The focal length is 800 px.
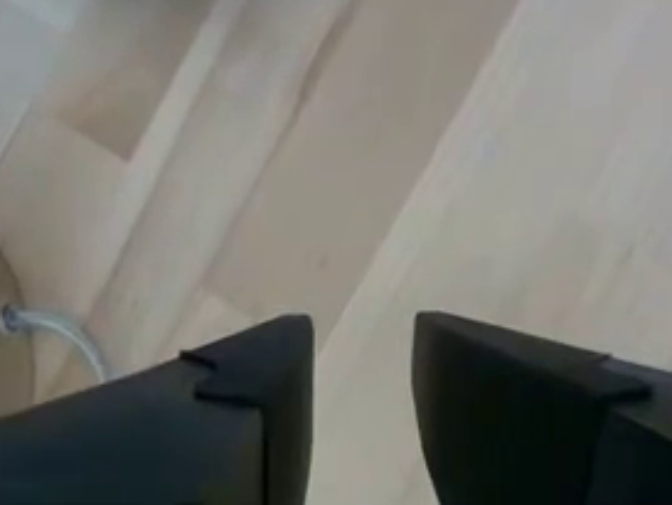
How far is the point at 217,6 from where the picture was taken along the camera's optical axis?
28.6 centimetres

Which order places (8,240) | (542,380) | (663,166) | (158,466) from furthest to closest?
1. (8,240)
2. (663,166)
3. (542,380)
4. (158,466)

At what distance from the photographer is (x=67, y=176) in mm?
293

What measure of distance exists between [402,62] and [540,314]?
0.095 m

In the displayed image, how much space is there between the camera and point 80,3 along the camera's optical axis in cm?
29.6

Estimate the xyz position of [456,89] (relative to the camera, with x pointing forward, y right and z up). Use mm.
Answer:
(268, 40, 55)

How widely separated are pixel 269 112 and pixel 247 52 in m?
0.024

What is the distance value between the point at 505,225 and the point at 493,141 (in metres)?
0.028

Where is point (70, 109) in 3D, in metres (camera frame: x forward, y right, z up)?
(0.295, -0.101, 0.054)

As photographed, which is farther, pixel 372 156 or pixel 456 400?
pixel 372 156

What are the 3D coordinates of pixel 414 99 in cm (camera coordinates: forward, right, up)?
(27.1, 2.6, 5.2)

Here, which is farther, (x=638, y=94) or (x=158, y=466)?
(x=638, y=94)

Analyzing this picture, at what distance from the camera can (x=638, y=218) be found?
256 millimetres

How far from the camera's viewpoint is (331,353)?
0.887ft

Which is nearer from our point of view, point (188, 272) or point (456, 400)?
point (456, 400)

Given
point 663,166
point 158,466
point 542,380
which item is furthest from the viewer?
point 663,166

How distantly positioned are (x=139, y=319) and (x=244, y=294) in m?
0.041

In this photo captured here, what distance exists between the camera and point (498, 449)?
0.265 feet

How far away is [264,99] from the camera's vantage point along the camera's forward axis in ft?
0.920

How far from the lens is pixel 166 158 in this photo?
286 mm

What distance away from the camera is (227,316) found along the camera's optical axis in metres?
0.278

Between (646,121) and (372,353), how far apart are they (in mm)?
114

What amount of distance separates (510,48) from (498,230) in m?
0.061
